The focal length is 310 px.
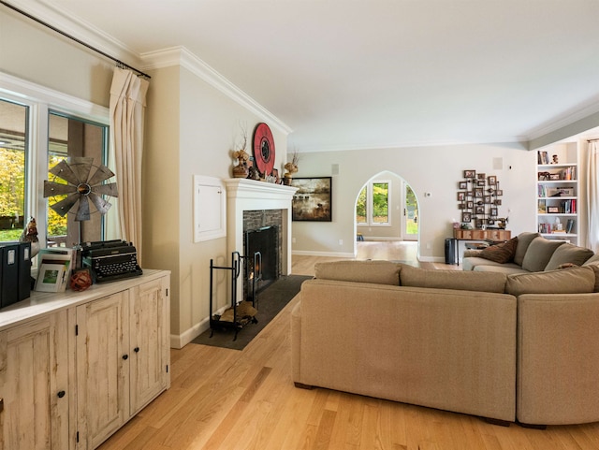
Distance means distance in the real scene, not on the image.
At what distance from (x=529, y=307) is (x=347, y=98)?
3203mm

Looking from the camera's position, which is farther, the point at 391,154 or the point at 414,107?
the point at 391,154

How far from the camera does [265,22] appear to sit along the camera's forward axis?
7.68ft

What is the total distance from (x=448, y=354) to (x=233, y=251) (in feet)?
8.12

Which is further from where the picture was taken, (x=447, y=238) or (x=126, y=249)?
(x=447, y=238)

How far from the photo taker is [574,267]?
1.99m

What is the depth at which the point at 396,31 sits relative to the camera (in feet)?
8.10

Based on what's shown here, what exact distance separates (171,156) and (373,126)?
12.6 feet

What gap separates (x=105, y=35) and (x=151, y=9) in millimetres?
579

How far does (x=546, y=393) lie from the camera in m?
1.71

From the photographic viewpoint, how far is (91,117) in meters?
2.51

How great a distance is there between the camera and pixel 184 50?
8.92 ft

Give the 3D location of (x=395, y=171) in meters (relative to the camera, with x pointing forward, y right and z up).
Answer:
(6.89, 2.15, 1.19)

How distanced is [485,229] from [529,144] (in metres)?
1.93

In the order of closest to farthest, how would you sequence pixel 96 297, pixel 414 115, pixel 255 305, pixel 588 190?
1. pixel 96 297
2. pixel 255 305
3. pixel 414 115
4. pixel 588 190

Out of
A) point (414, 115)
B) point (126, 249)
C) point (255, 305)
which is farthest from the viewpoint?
point (414, 115)

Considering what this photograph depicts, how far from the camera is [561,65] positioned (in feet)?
10.2

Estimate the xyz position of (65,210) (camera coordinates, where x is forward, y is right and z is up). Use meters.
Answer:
(2.12, -1.61, 0.10)

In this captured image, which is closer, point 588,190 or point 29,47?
point 29,47

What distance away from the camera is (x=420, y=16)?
228 cm

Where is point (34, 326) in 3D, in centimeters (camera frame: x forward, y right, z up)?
(131, -113, -44)

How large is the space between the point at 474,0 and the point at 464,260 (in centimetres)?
350

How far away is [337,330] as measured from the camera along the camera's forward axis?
202cm
